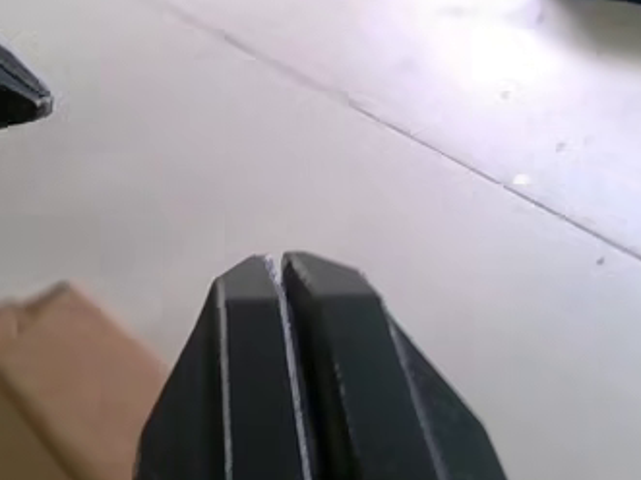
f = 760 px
**Question:** Check whether the distance from the camera to the spot at 514,64 is below 300 mm.
**Answer:** No

**Question:** Looking at this photo, what's the depth of the spot at 543,179? (in mm)
**Answer:** 318 mm

**Question:** How much farther away does the spot at 620,291 sit than the spot at 254,386? (in mm)
**Answer:** 201 mm

**Question:** Given 300 mm, is the spot at 448,8 nearer the camera than that?
**Answer:** No

**Question:** Guess how far the spot at 452,192 is from the lens. (in mm)
**Answer:** 315 mm

